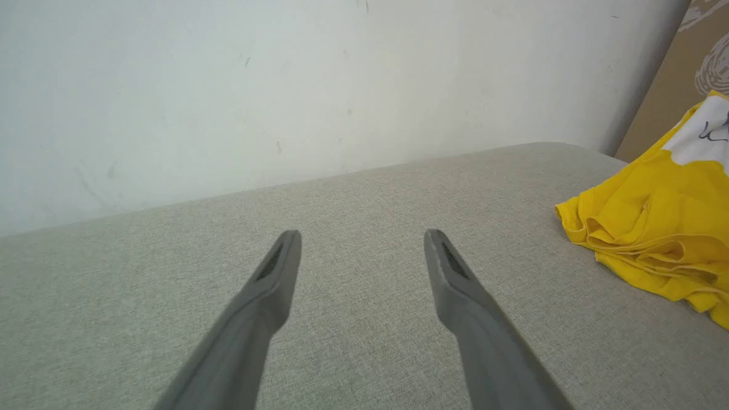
Q1. How far away from the viewer does pixel (x=180, y=167) sit? Tell me briefly.
A1. Its depth is about 0.440 meters.

Q2. Is pixel (x=127, y=147) nearer the camera than pixel (x=700, y=40) is? (Y/N)
A2. Y

Q3. Determine whether pixel (x=65, y=40) is located at a distance greater than 0.1 meters from the camera. (Y/N)
A3. Y

Q4. Depth reading at pixel (x=70, y=167)? Tell me briefly.
A4. It's about 0.385 meters away.

Q5. How far is pixel (x=443, y=27) from where the picture was taken? Tell me briefly.
A5. That's 0.491 meters.

Q6. How far does pixel (x=370, y=78) lie from the point of view of this shot? Tell me briefly.
A6. Its depth is about 0.488 meters.

